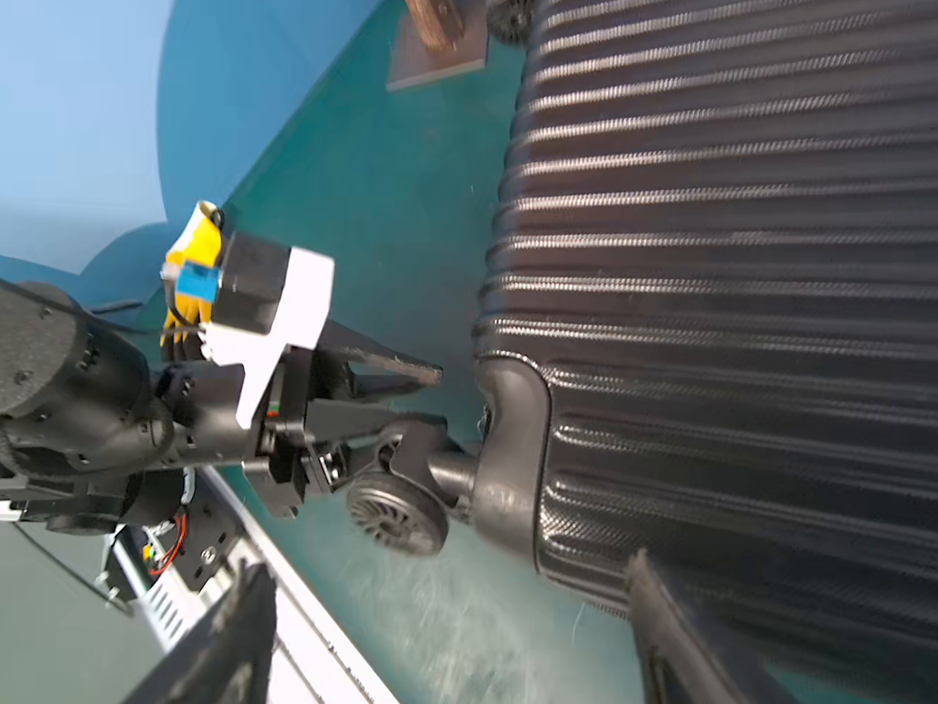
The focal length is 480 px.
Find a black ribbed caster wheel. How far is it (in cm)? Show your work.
Position in the image: (395, 512)
Opposite edges: (350, 488), (443, 542)
Size in pixels = sqrt((443 - 350)^2 + (542 - 488)^2) = 108 px
Physical size: about 5.2 cm
Depth = focal length * physical size / size in pixels = 480 * 5.2 / 108 = 23.1 cm
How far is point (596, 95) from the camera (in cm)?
24.4
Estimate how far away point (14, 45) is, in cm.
50.3
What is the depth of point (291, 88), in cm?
73.0
